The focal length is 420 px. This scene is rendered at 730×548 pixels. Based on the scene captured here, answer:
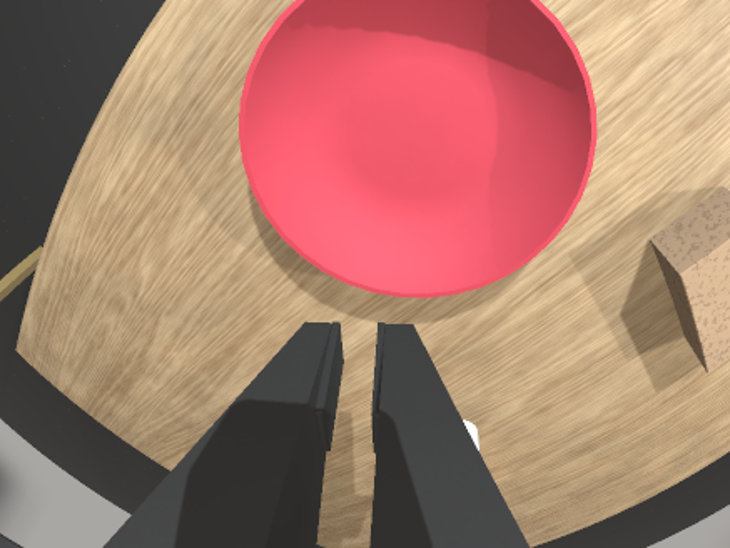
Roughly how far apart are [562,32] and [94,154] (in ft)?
0.922

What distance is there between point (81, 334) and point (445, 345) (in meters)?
0.331

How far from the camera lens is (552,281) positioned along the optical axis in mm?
248

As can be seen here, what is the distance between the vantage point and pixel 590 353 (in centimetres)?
28.0

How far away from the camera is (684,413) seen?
0.320m

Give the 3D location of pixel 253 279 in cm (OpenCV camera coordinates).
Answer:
(-7.4, 0.5, 27.3)

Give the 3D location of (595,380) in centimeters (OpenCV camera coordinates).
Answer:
(18.1, 8.9, 29.6)

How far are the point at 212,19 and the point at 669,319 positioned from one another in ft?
1.176

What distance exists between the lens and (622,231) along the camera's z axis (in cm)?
22.3

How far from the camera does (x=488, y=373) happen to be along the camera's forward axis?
0.981 feet

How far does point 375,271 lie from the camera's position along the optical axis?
229 mm

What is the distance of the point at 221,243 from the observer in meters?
0.260

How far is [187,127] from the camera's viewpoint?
21.8 centimetres

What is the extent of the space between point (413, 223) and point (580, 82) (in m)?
0.115

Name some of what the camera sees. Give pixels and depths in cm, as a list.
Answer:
- box [717,276]: 18.6 cm
- bowl [418,126]: 20.1 cm
